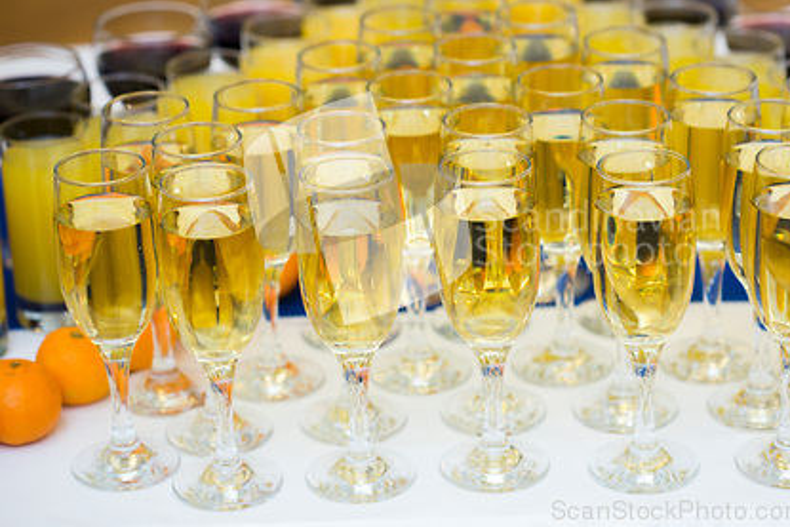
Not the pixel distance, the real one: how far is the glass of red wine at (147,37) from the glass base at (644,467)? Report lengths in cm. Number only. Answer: 60
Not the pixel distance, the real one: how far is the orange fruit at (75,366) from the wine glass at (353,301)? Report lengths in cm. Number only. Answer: 22
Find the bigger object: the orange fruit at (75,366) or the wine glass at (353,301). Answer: wine glass
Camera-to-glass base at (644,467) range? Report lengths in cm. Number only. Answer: 122
